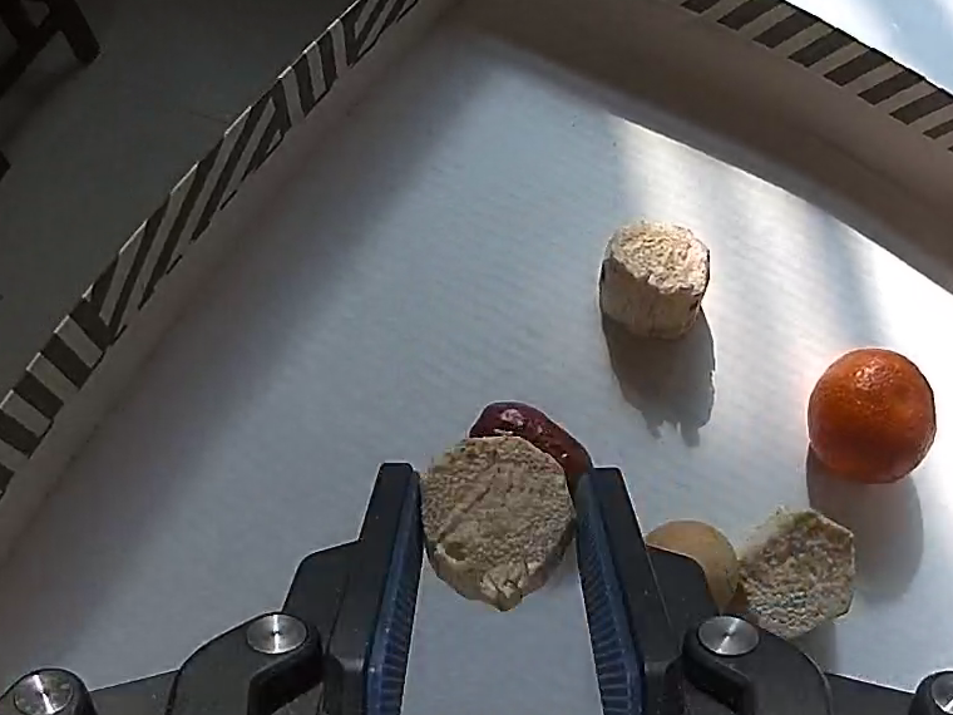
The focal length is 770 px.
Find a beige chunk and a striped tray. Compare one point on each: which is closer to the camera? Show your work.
Beige chunk: pixel (499, 536), depth ≈ 11.1 cm
Striped tray: pixel (769, 16), depth ≈ 21.4 cm
Depths: 11.1 < 21.4
Closer to the camera: beige chunk
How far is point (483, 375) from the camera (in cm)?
18.8
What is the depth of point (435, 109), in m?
0.223
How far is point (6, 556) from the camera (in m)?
0.152
